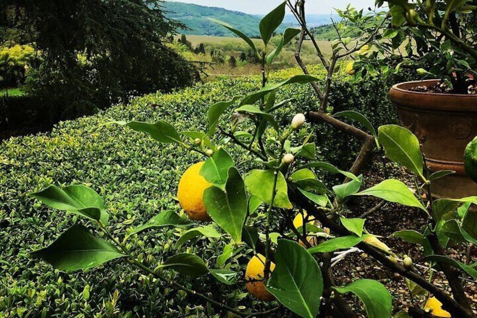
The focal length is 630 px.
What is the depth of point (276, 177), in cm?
76.0
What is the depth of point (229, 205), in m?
0.755
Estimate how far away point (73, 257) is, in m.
0.760
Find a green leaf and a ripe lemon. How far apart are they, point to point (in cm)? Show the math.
Green leaf: pixel (78, 250), depth: about 76.3 cm
Ripe lemon: pixel (193, 193), depth: about 86.6 cm
Difference across the image: about 14.6 cm
Depth difference = 86.6 - 76.3 = 10.3 cm
Total distance = sqrt(difference across the image^2 + depth difference^2) = sqrt(14.6^2 + 10.3^2) = 17.9 cm
